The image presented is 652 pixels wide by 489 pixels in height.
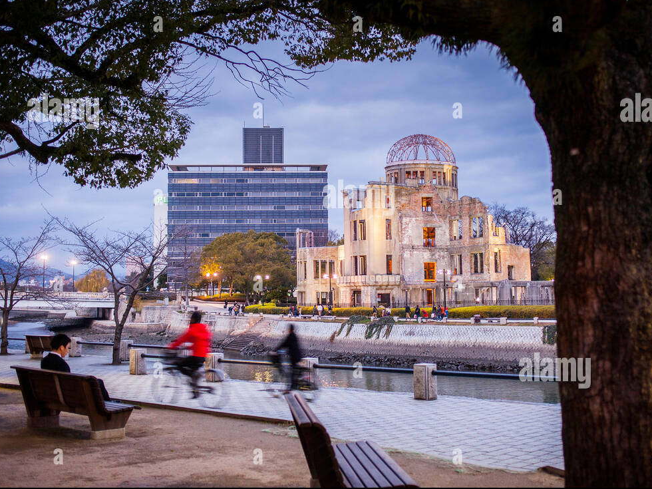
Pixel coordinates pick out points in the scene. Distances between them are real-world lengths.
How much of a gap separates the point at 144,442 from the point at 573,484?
6332mm

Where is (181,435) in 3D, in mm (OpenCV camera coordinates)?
(-2087, 2762, 9364)

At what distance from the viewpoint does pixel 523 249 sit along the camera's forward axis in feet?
186

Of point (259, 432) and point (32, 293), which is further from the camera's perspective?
point (32, 293)

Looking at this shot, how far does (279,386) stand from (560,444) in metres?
7.53

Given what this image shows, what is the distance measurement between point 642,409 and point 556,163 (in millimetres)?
1675

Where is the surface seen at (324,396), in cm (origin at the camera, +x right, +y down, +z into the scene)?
(-3, 317, 1334)

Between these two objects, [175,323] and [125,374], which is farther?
[175,323]

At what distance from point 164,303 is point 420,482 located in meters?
74.5

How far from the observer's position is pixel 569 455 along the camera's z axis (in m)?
4.18

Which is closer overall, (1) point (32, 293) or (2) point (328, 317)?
(1) point (32, 293)

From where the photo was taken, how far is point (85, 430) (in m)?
9.73

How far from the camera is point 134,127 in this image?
13.2m

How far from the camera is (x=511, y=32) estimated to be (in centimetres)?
381

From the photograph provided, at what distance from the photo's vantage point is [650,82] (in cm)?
405

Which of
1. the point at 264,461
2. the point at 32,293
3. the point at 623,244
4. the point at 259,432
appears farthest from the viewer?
the point at 32,293

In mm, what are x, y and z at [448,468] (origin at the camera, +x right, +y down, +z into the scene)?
(1389, 2531, 7155)

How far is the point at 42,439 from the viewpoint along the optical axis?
9.22 m

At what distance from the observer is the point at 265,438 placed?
29.8 feet

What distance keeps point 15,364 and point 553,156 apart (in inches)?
803

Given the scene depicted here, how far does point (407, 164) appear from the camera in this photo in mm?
65089

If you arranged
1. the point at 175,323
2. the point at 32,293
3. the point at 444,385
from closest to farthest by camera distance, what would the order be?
1. the point at 444,385
2. the point at 32,293
3. the point at 175,323

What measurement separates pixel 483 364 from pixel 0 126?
29.4 metres
